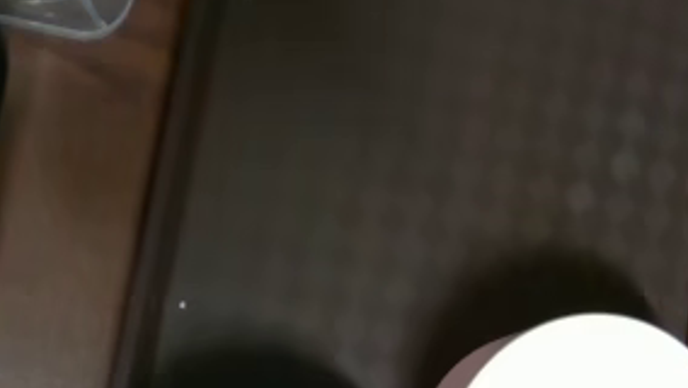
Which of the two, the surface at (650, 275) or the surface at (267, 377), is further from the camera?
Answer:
The farther one is the surface at (650, 275).
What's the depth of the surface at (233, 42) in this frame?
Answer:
About 31.1 cm.
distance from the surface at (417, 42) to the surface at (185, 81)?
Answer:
Best guess: 9.7 cm.
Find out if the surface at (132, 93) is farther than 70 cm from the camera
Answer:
nope
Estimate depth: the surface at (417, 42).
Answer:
Maybe 33.8 cm.
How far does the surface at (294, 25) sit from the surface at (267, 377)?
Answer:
About 13.9 cm.
